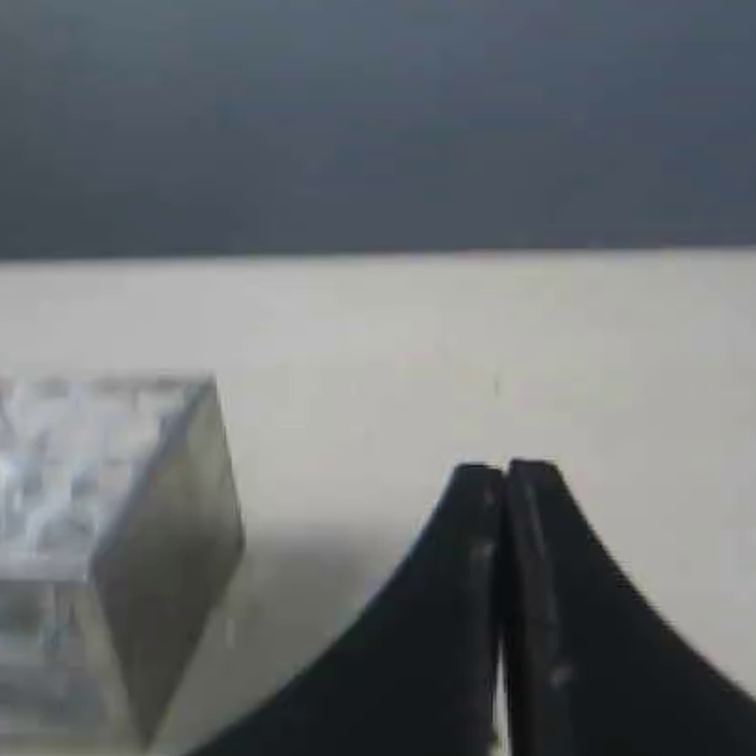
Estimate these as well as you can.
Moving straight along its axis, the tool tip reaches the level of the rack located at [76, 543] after 15 centimetres.
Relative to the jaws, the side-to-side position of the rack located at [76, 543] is 14 centimetres to the left.
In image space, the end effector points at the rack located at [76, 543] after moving down.
